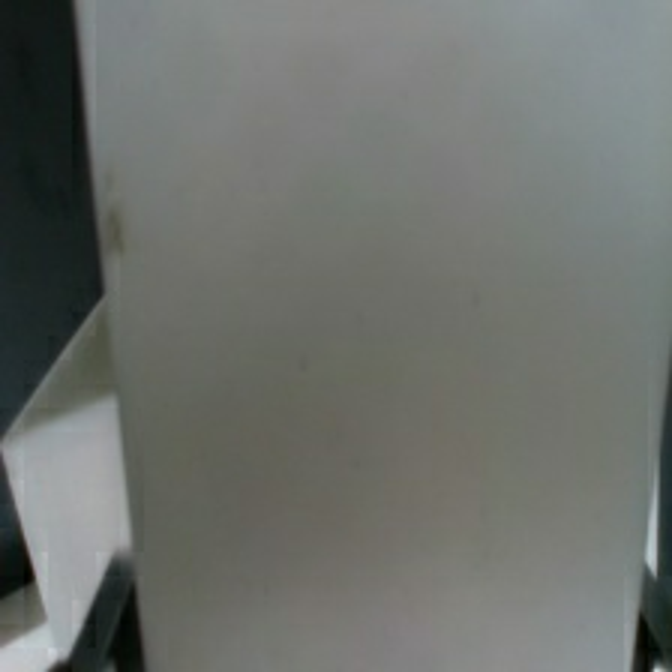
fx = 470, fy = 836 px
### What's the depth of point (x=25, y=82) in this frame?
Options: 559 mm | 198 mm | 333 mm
198 mm

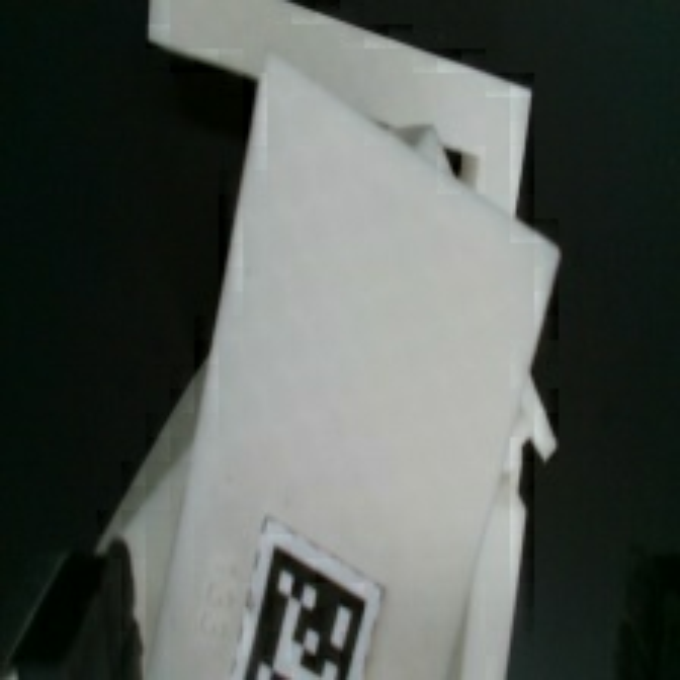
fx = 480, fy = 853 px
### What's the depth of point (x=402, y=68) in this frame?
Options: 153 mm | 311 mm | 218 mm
218 mm

